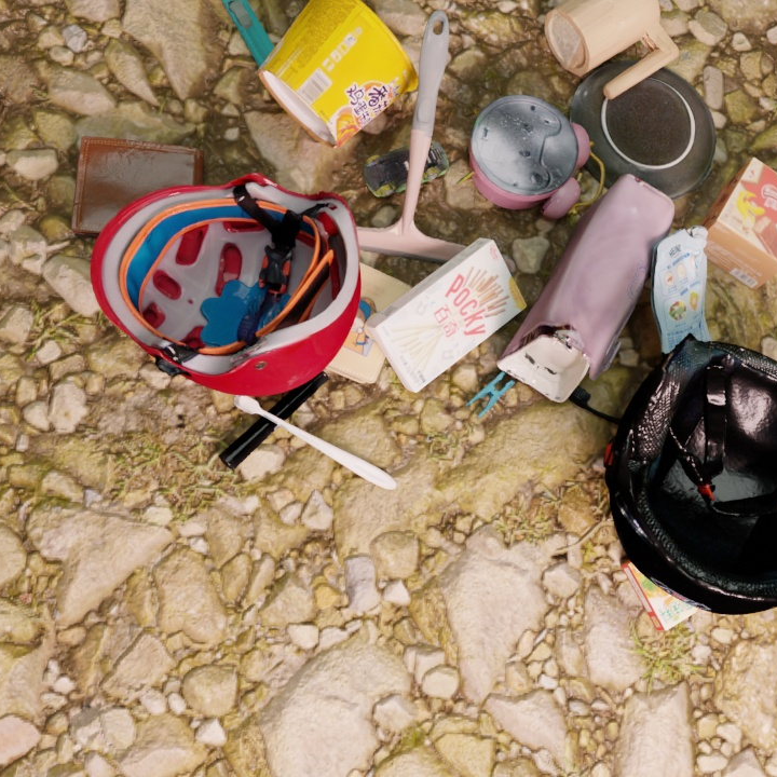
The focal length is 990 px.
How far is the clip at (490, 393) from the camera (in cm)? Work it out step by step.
Opposite edges: (477, 418), (515, 380)
Physical size ≈ 5.6 cm
Size in pixels = √((515 - 477)² + (418 - 380)²) = 54 px
Depth = focal length × physical size / size in pixels = 990 × 5.6 / 54 = 102.7 cm
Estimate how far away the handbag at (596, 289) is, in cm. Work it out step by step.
Opposite edges: (656, 189), (537, 392)
Physical size ≈ 23.7 cm
Size in pixels = √((656 - 537)² + (392 - 189)²) = 235 px
Depth = focal length × physical size / size in pixels = 990 × 23.7 / 235 = 99.8 cm
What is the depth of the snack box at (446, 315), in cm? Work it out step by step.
Opposite edges: (386, 359), (509, 269)
Physical size ≈ 15.5 cm
Size in pixels = √((509 - 386)² + (359 - 269)²) = 152 px
Depth = focal length × physical size / size in pixels = 990 × 15.5 / 152 = 101.0 cm
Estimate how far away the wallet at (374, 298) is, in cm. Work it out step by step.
Opposite edges: (386, 274), (350, 380)
Physical size ≈ 11.4 cm
Size in pixels = √((386 - 350)² + (380 - 274)²) = 112 px
Depth = focal length × physical size / size in pixels = 990 × 11.4 / 112 = 100.8 cm
